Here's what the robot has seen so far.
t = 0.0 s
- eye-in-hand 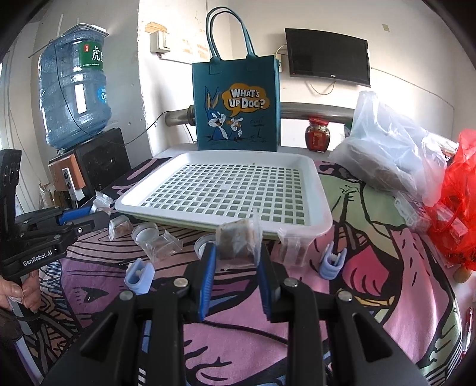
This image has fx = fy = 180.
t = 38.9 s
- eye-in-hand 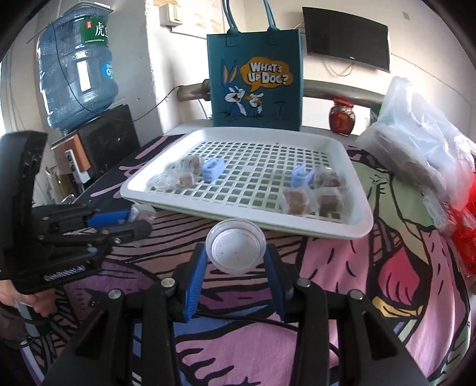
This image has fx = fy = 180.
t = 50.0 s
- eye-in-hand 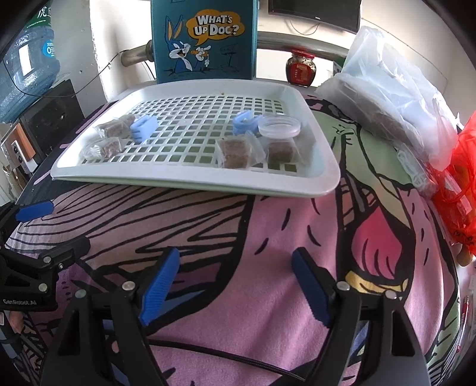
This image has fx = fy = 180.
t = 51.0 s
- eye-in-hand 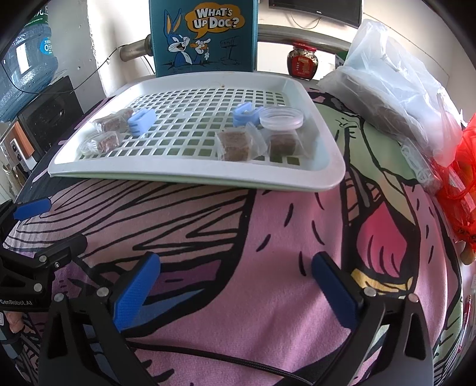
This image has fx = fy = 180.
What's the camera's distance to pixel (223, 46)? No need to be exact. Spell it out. Twelve inches.
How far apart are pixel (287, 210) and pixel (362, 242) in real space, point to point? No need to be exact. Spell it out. Three inches.
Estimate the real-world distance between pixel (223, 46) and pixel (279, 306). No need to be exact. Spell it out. Nineteen inches.
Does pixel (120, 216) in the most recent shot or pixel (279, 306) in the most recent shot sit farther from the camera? Pixel (120, 216) in the most recent shot.
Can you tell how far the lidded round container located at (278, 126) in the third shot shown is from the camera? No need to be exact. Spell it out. Six inches.
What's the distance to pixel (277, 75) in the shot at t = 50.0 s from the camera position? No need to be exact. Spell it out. Eighteen inches.
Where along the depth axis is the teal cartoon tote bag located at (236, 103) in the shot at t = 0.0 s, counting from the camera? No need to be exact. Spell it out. Nineteen inches.
